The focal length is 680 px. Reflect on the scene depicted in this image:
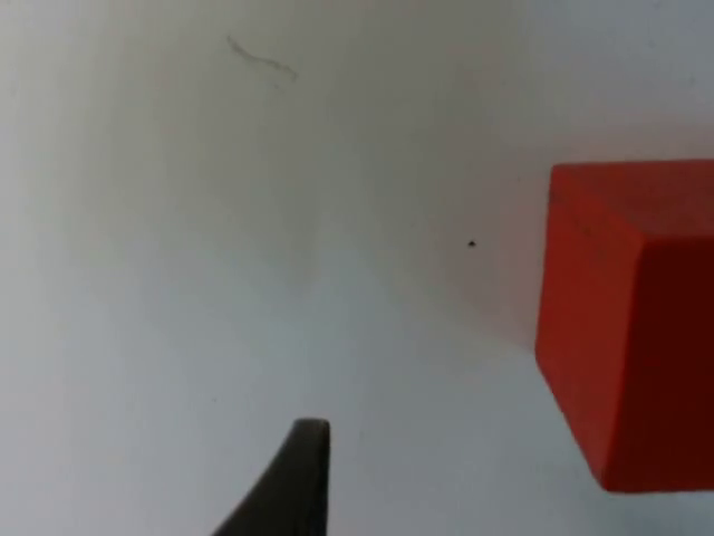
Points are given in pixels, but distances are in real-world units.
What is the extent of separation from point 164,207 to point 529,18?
0.298 feet

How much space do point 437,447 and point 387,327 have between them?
37mm

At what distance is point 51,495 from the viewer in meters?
0.194

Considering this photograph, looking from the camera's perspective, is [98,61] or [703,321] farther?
[98,61]

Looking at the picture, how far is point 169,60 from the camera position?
0.149 m

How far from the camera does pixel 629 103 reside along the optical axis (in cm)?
14.7

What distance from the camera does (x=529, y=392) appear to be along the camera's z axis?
174 millimetres

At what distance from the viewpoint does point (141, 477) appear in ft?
0.625

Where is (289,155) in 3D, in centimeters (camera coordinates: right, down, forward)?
(-1.5, -3.0, 15.5)

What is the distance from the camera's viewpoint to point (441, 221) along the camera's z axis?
159mm

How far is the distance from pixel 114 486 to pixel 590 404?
133 millimetres

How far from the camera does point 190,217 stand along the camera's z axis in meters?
0.162

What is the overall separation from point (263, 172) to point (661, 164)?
87 millimetres

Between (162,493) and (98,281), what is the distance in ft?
0.210

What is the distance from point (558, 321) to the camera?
151 mm

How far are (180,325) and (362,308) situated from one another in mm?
46

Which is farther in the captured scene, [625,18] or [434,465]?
[434,465]

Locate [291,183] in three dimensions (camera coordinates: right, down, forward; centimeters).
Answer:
(-1.5, -2.4, 15.7)

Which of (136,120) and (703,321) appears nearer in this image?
(703,321)

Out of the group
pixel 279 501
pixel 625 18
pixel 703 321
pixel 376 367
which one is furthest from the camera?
pixel 376 367

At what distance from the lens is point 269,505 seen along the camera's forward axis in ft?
0.286

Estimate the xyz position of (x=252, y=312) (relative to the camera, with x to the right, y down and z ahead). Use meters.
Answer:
(-0.026, 0.006, 0.170)

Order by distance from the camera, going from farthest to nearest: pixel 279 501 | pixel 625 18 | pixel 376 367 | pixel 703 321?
pixel 376 367
pixel 625 18
pixel 703 321
pixel 279 501
